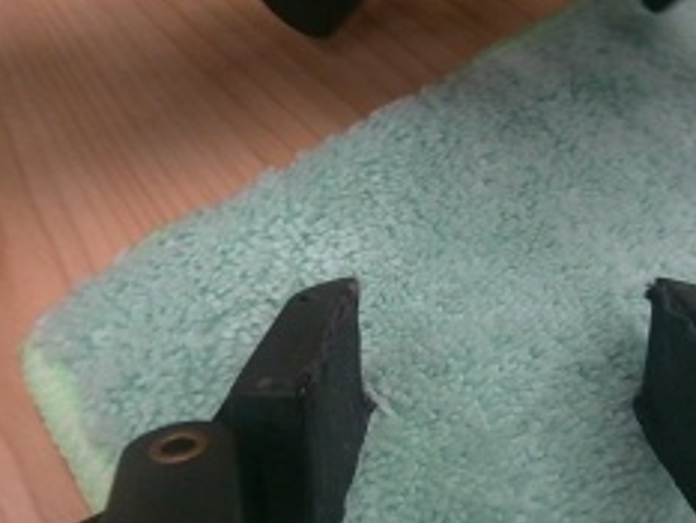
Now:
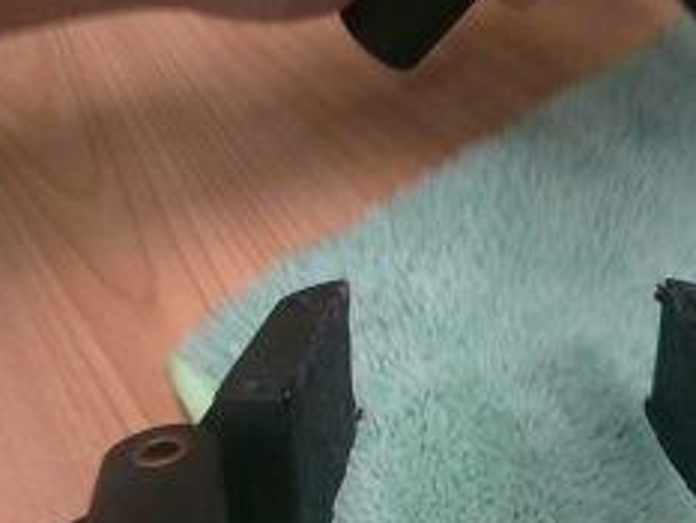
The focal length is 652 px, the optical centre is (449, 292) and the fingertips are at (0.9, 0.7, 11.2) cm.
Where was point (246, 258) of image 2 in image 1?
[119, 227]
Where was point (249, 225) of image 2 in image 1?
[125, 189]
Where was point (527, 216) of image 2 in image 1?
[445, 182]
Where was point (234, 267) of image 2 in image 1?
[104, 237]
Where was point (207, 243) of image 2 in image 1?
[74, 209]
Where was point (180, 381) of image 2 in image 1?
[30, 368]
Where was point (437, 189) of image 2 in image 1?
[341, 152]
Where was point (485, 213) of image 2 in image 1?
[397, 179]
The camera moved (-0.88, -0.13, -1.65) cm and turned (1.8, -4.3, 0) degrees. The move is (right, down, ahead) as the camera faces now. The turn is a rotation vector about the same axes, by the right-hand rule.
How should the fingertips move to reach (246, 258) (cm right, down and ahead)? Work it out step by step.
Same point in image 1: (119, 227)
Lens distortion: small
Without the rotation = (119, 227) rotated by (-1.8, 4.3, 0) degrees = (179, 249)
Disparity in x = 179 - 246 = -67 px
Pixels from centre = 179 - 449 = -270 px
Depth = (focal length * move right - pixels from centre * move ahead) / disparity = (652 * (-0.88) - (-270) * (-1.65)) / (-67) = (-573.76 - 445.5) / (-67) = -1019.26 / (-67) = 15.2 cm
Right of the camera = (x - centre x) * depth / focal length = (246 - 449) * 15.2 / 652 = -4.7 cm
Down from the camera = (y - centre y) * depth / focal length = (258 - 292) * 15.2 / 652 = -0.8 cm
Offset = (right, down, depth) - fingertips = (-4.7, -0.8, 15.2) - (0.9, 0.7, 11.2) = (-5.6, -1.5, 4.0) cm
Between the fingers? no
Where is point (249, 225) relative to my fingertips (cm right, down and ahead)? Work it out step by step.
Same point in image 1: (125, 189)
Lens distortion: small
Without the rotation = (125, 189) rotated by (-1.8, 4.3, 0) degrees = (185, 213)
Disparity in x = 185 - 249 = -64 px
Pixels from centre = 185 - 449 = -264 px
Depth = (focal length * move right - pixels from centre * move ahead) / disparity = (652 * (-0.88) - (-264) * (-1.65)) / (-64) = (-573.76 - 435.6) / (-64) = -1009.36 / (-64) = 15.8 cm
Right of the camera = (x - centre x) * depth / focal length = (249 - 449) * 15.8 / 652 = -4.8 cm
Down from the camera = (y - centre y) * depth / focal length = (225 - 292) * 15.8 / 652 = -1.6 cm
Offset = (right, down, depth) - fingertips = (-4.8, -1.6, 15.8) - (0.9, 0.7, 11.2) = (-5.7, -2.3, 4.6) cm
Between the fingers? no
